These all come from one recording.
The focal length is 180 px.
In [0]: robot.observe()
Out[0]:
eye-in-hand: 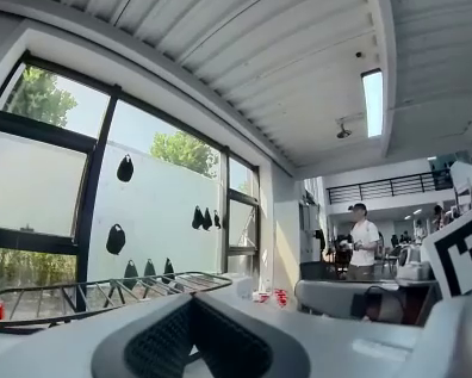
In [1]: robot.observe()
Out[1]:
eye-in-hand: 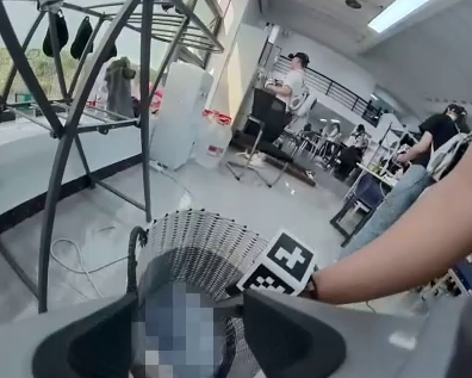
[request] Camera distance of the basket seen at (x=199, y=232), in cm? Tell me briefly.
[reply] About 50 cm.
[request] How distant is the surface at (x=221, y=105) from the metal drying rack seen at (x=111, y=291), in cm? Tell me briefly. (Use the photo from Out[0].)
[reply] Roughly 211 cm.
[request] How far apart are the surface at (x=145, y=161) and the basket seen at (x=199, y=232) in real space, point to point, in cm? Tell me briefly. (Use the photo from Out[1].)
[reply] My estimate is 32 cm.
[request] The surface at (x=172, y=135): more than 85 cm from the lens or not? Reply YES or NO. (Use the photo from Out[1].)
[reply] YES.
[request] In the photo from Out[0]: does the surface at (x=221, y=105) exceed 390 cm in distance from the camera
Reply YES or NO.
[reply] NO.
